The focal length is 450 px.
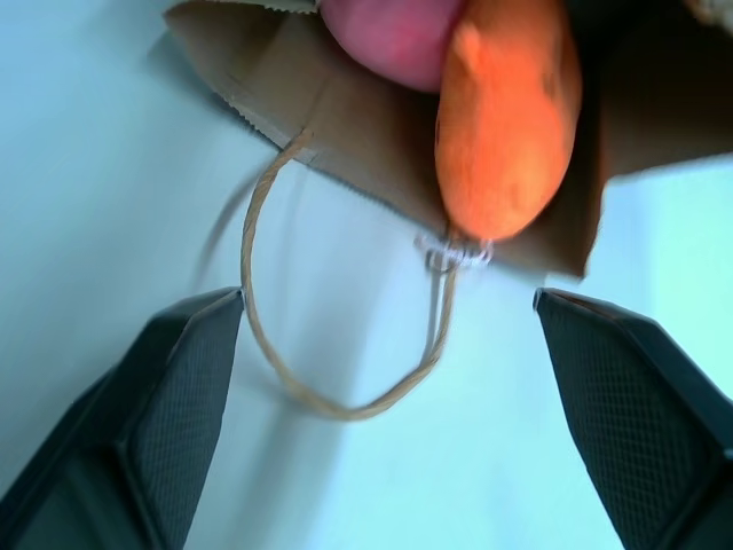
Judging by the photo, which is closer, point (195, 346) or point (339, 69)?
point (195, 346)

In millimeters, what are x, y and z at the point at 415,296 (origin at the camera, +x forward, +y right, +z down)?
(182, 21, 9)

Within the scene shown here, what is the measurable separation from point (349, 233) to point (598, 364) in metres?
0.120

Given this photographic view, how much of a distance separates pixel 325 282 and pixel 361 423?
0.052 metres

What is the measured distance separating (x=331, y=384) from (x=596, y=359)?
0.312 ft

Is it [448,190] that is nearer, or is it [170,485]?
[170,485]

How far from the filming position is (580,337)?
0.274 ft

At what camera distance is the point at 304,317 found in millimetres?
161

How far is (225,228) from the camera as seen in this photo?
160mm

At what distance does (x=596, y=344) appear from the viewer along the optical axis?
0.077 m

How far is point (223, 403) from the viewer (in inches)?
3.54

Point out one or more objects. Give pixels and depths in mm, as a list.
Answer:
- pink plush toy (389, 39): 160 mm

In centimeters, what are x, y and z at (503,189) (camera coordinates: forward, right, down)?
(16.1, 5.0, -3.0)

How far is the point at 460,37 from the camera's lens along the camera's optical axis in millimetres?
149

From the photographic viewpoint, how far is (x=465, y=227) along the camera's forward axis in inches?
6.80

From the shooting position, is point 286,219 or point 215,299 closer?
point 215,299

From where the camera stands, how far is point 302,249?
17.2 cm

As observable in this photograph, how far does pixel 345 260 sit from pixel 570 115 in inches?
3.94
